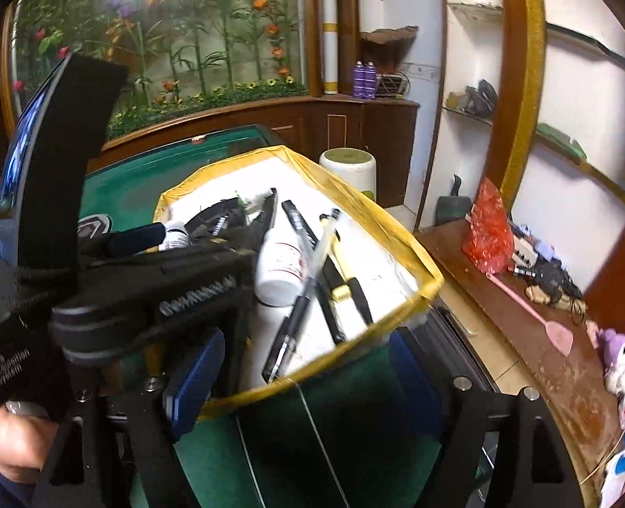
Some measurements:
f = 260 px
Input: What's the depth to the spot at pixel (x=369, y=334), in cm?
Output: 13.4 centimeters from the camera.
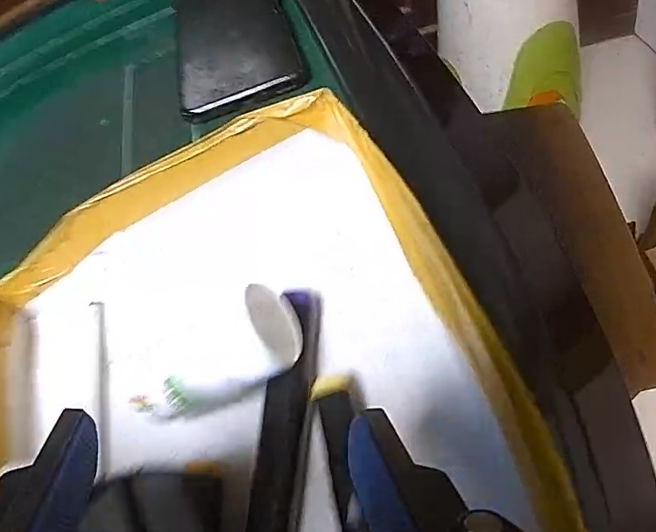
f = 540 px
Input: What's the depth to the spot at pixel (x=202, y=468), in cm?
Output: 18.0 centimeters from the camera.
